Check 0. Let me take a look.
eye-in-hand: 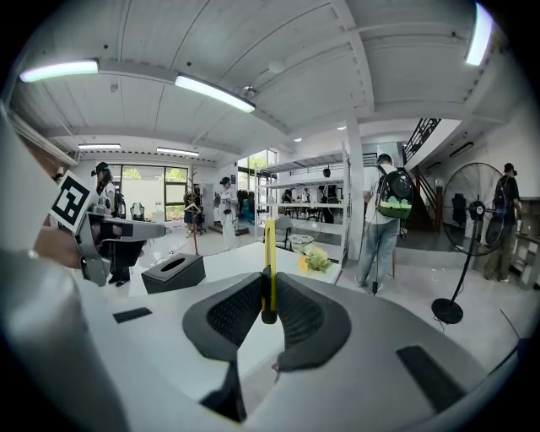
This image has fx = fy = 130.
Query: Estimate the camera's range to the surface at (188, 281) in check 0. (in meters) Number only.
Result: 0.36
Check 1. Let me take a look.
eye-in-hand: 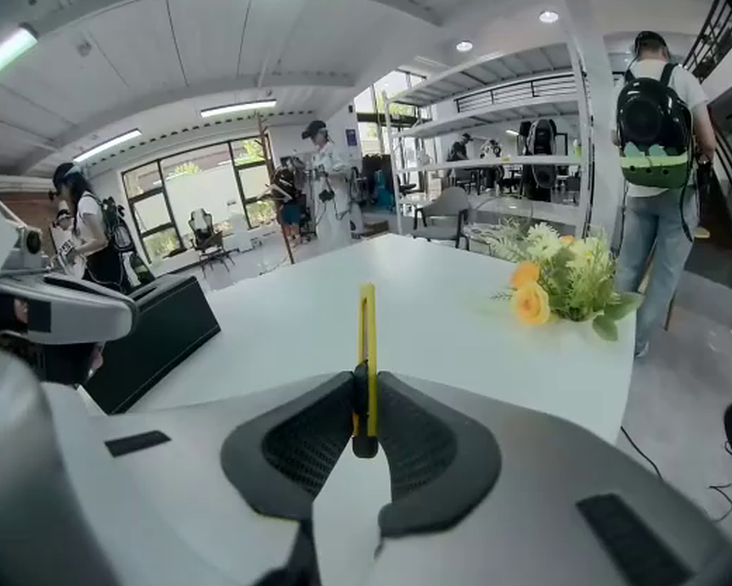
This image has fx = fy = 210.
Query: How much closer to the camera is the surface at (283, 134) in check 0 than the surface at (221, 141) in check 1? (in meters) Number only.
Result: 0.79
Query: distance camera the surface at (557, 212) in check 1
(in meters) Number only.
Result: 1.23
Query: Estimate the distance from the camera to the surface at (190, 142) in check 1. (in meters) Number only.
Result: 3.22
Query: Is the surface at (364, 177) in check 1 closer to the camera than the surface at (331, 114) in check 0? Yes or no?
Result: No
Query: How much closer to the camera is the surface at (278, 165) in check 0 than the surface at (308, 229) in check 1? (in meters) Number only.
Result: 1.78
